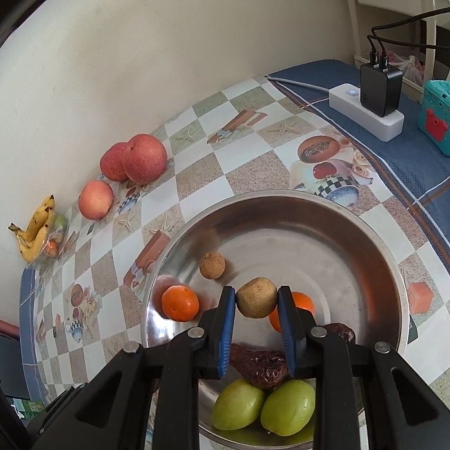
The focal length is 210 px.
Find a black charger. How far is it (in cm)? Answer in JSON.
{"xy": [376, 100], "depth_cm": 18.4}
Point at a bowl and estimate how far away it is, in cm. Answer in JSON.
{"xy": [359, 242], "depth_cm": 15.7}
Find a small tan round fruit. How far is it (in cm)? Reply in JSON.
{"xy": [257, 301], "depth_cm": 11.3}
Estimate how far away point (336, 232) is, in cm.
17.3
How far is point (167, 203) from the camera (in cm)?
25.8
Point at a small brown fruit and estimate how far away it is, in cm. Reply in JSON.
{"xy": [212, 265], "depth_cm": 19.0}
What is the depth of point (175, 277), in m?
0.203
